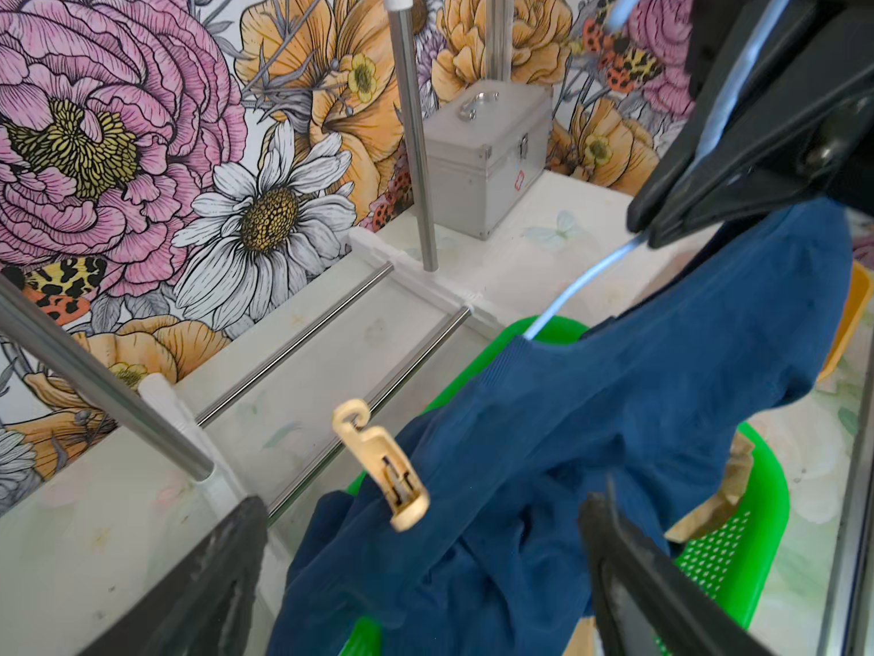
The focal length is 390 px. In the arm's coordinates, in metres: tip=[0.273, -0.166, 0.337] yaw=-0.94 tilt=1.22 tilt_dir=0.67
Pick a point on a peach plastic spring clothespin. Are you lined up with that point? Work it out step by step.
Peach plastic spring clothespin: pixel (412, 499)
Spot straight below the gripper: (462, 621)
Offset right in the picture ≈ -0.013 m
Offset up in the picture ≈ 0.023 m
Picture right, in the arm's axes = (cos(yaw), sin(yaw)) = (cos(-0.94), sin(-0.94)) = (0.590, -0.808)
Picture up, in the arm's axes = (-sin(yaw), cos(yaw)) = (0.808, 0.590)
Move = offset right × picture right + offset up × picture up = -0.013 × (0.590, -0.808) + 0.023 × (0.808, 0.590) = (0.011, 0.024) m
New position = tip + move = (0.273, -0.166) + (0.011, 0.024) = (0.284, -0.142) m
Distance to move = √(0.011² + 0.024²) = 0.026 m
Lined up (within 0.02 m)? 0.026 ≥ 0.02, so no
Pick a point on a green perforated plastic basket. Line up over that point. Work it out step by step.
Green perforated plastic basket: pixel (728, 559)
Spot straight below the gripper: (462, 621)
Offset right in the picture ≈ 0.200 m
Offset up in the picture ≈ 0.035 m
Picture right, in the arm's axes = (cos(yaw), sin(yaw)) = (cos(-0.94), sin(-0.94)) = (0.590, -0.808)
Picture up, in the arm's axes = (-sin(yaw), cos(yaw)) = (0.808, 0.590)
Move = offset right × picture right + offset up × picture up = 0.200 × (0.590, -0.808) + 0.035 × (0.808, 0.590) = (0.146, -0.141) m
New position = tip + move = (0.273, -0.166) + (0.146, -0.141) = (0.419, -0.307) m
Distance to move = √(0.146² + (-0.141)²) = 0.203 m
Already lined up (within 0.02 m)? 0.203 ≥ 0.02, so no
